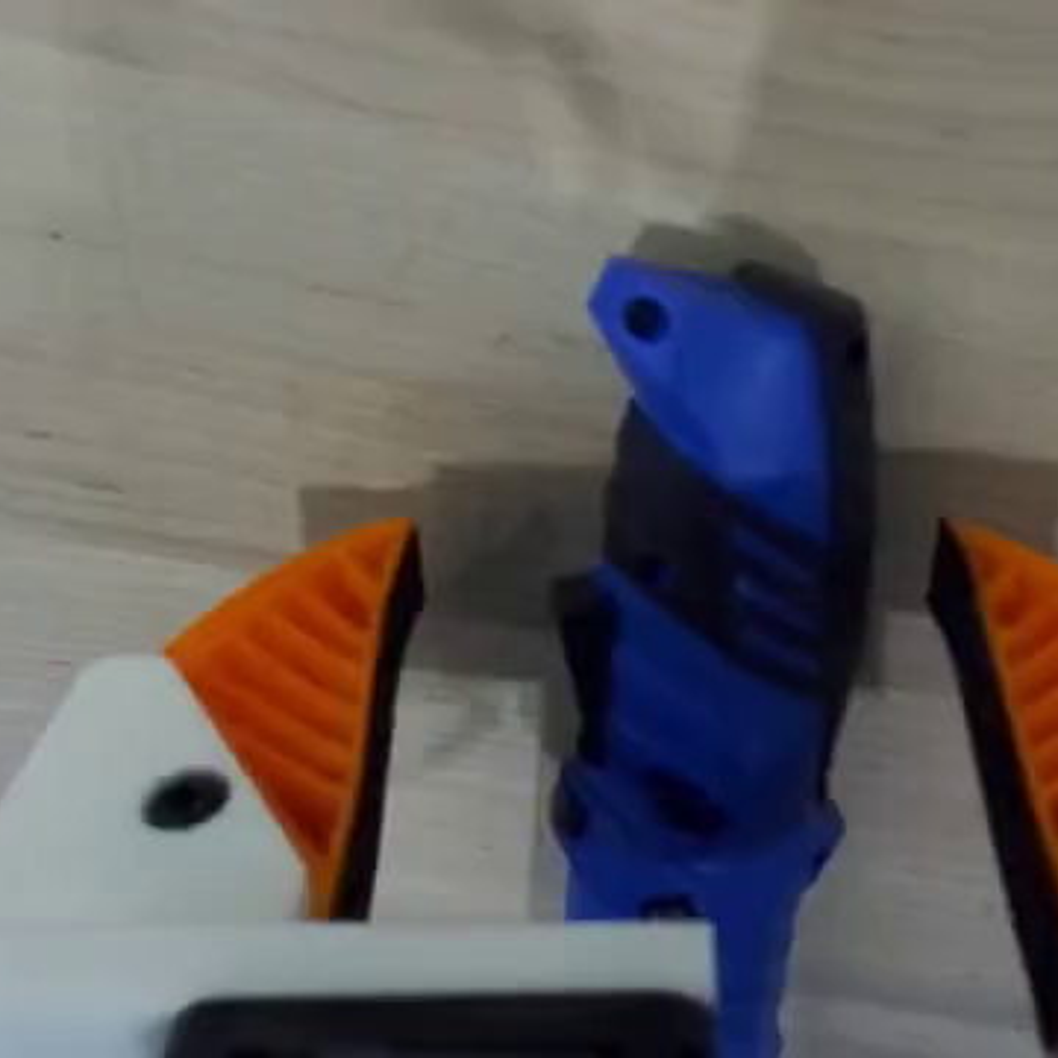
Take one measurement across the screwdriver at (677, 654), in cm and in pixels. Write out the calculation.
Physical size: about 5.3 cm
Endpoints: (562, 641), (854, 674)
Apparent size = sqrt((854 - 562)^2 + (674 - 641)^2) = 294 px
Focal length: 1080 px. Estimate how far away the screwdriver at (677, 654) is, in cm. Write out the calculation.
Depth = focal length * physical size / apparent size = 1080 * 5.3 / 294 = 19.5 cm
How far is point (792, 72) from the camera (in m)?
0.19
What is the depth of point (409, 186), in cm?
19.3
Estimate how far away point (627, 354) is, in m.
0.18
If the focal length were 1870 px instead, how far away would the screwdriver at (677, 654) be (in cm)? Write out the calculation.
Depth = focal length * physical size / apparent size = 1870 * 5.3 / 294 = 33.7 cm
